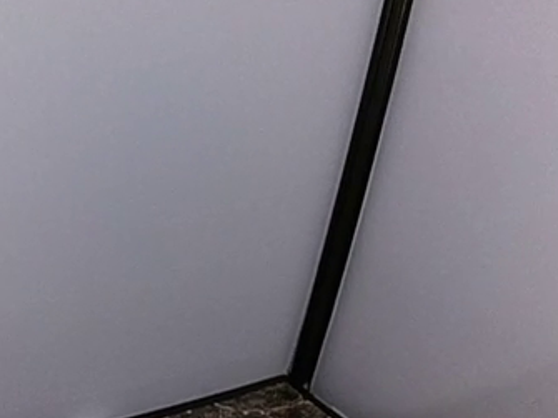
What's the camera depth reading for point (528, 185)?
0.66 m.
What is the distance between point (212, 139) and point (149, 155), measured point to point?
0.09 m.
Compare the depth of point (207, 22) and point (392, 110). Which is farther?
Point (392, 110).
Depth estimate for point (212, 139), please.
0.67 m.
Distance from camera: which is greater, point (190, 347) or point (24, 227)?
Point (190, 347).
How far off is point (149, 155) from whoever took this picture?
0.62 m.
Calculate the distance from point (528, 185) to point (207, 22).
0.43 m.
